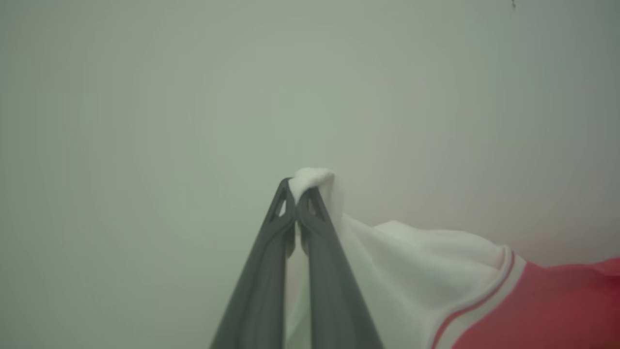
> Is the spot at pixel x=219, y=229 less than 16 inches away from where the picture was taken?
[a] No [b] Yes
b
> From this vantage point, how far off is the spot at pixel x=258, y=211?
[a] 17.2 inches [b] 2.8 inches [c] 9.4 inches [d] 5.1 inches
c
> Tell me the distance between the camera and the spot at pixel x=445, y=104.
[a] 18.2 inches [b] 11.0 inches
b
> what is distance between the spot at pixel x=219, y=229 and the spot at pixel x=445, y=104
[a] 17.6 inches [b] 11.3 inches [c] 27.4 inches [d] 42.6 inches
b
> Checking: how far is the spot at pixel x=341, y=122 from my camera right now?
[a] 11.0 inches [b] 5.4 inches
a
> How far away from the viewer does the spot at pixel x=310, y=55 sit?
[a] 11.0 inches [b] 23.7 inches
a
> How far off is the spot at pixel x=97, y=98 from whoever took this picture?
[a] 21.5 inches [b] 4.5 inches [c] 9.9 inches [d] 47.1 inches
c
